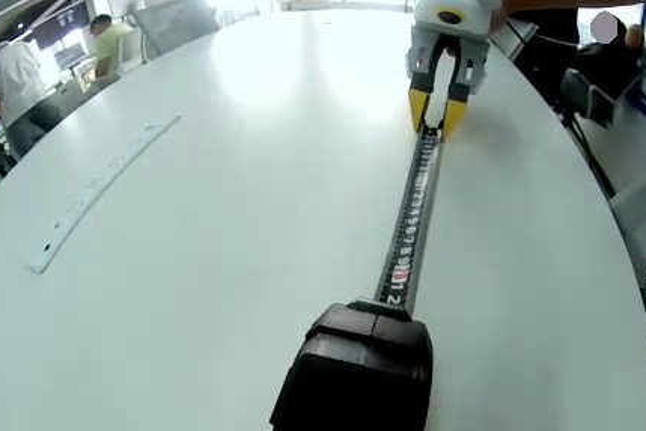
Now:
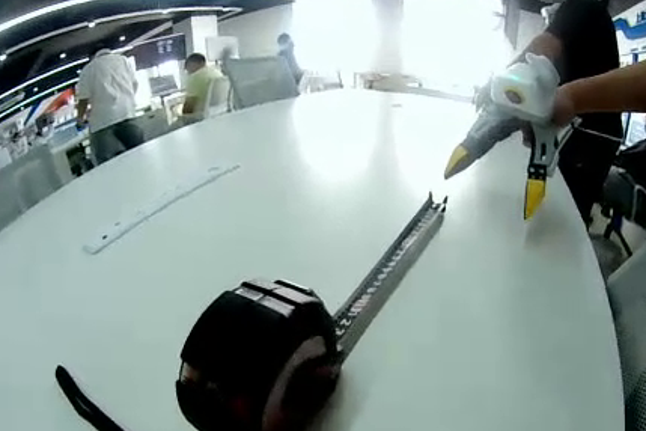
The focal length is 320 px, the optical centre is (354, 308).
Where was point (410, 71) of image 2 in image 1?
out of view
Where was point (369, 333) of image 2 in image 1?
[420, 304]
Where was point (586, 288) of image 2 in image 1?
[599, 214]
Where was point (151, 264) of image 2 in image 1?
[111, 269]
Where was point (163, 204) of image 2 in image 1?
[101, 185]
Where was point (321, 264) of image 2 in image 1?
[329, 222]
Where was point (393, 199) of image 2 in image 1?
[378, 126]
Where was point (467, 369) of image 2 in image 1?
[529, 327]
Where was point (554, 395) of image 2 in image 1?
[604, 338]
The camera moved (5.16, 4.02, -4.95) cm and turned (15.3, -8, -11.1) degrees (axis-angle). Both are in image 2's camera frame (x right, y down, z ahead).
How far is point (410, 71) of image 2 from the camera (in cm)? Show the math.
Same point in image 1: out of view, so can't triangulate
Estimated depth ≈ 381.4 cm
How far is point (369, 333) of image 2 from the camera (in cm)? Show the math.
Same point in image 1: (420, 304)
Lens distortion: small
Corrected for the turn = (420, 304) rotated by (-15.3, 8, 11.1) degrees = (463, 411)
Parallax in x = 463 − 369 = 94 px
Pixels from centre = 463 − 354 = 109 px
Depth = (focal length × move right − pixels from centre × move ahead) ÷ parallax = (320 × 5.16 − 109 × (-4.95)) ÷ 94 = (1651.2 − (-539.55)) ÷ 94 = 2190.75 ÷ 94 = 23.3 cm
